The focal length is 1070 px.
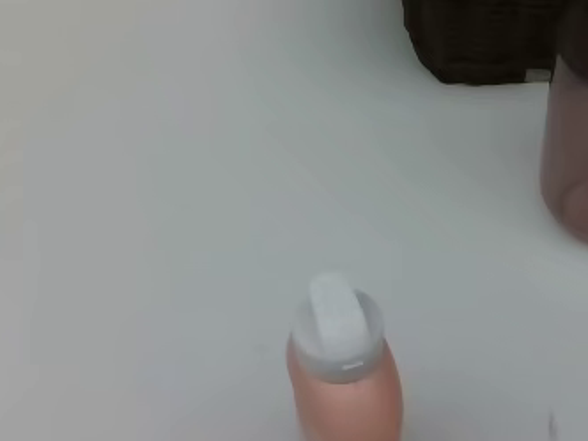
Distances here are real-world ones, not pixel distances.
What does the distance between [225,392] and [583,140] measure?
174mm

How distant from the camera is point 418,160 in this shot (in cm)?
50.6

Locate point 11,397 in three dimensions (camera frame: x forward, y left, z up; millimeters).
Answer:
(437, 111, -70)

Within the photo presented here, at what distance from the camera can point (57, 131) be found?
0.53 m

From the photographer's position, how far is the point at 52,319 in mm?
461

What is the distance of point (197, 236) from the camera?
19.11 inches

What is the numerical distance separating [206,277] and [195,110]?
105mm

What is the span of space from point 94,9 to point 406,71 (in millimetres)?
176

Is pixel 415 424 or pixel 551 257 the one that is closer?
pixel 415 424

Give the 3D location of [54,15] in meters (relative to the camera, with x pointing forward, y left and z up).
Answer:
(0.594, 0.128, 0.111)

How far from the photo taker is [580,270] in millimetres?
457

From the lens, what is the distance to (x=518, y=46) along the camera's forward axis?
1.674ft

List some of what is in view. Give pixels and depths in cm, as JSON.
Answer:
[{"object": "pink bottle", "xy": [348, 438], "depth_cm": 32.0}]

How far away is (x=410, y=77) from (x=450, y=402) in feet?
0.63

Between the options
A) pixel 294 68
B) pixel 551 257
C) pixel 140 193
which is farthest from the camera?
pixel 294 68

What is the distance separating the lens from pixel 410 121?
0.52 m

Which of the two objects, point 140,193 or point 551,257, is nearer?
point 551,257

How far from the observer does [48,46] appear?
1.893 feet
